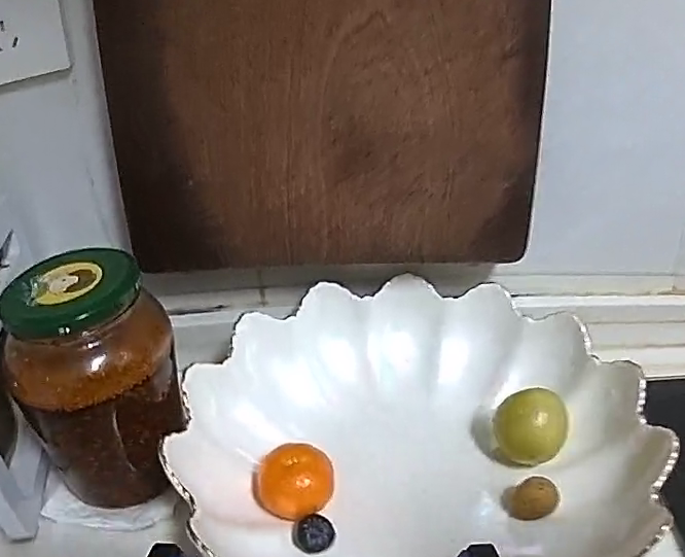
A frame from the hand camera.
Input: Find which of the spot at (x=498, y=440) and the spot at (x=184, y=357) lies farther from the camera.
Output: The farther one is the spot at (x=184, y=357).
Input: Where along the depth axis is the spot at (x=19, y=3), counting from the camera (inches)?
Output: About 13.4 inches.
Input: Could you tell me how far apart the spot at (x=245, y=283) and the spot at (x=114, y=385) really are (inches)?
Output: Estimated: 6.6 inches.
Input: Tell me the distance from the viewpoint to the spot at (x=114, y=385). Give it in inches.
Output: 12.3 inches or so.
